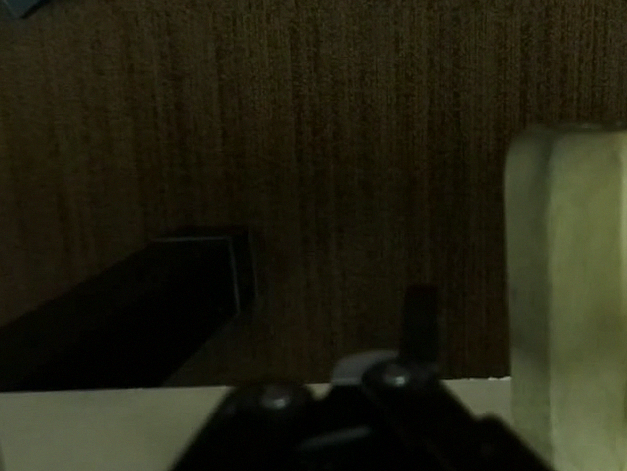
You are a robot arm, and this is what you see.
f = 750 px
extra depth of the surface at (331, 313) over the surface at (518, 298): 35.9 inches.
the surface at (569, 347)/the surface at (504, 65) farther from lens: The surface at (504, 65).
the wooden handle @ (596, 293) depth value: 5.1 inches.
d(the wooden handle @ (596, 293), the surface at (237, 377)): 39.6 inches.
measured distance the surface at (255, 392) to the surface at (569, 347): 2.3 inches.
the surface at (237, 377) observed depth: 43.5 inches.
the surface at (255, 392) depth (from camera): 4.6 inches.
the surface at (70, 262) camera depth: 44.1 inches.
